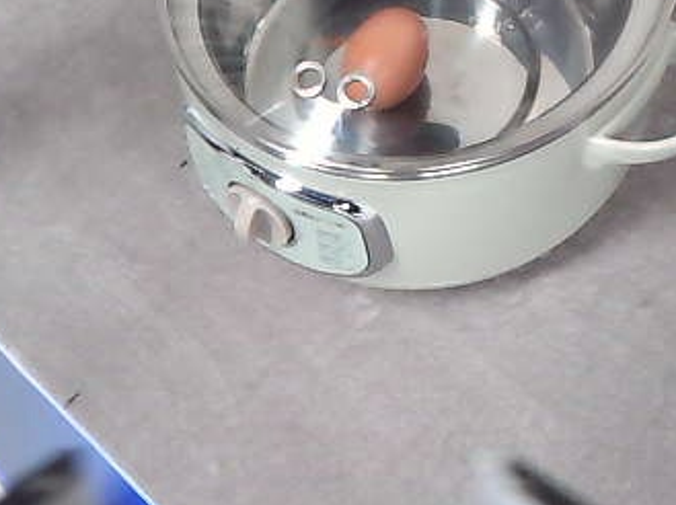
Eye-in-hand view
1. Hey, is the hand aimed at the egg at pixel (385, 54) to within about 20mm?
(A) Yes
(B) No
(B) No
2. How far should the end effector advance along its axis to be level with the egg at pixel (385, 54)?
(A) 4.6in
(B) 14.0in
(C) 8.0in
(B) 14.0in
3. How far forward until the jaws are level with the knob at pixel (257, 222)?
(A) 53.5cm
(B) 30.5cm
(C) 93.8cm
(B) 30.5cm
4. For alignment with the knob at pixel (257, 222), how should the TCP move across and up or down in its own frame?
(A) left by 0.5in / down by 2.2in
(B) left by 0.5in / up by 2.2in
(A) left by 0.5in / down by 2.2in
